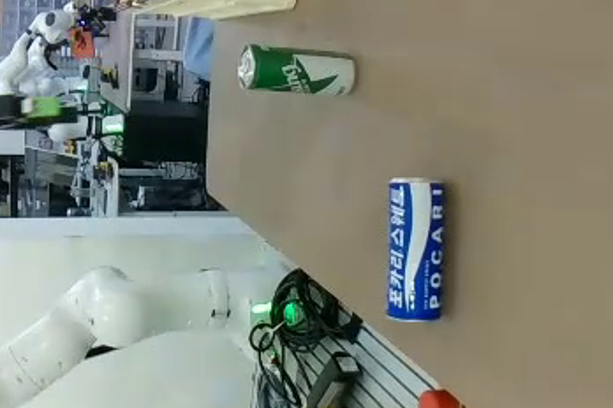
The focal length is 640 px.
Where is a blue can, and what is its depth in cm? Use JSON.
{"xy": [416, 201], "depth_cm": 56.1}
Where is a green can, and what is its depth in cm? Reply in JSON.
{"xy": [268, 69], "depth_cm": 71.2}
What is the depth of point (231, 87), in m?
1.138
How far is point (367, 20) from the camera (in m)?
0.693
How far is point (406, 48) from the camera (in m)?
0.622
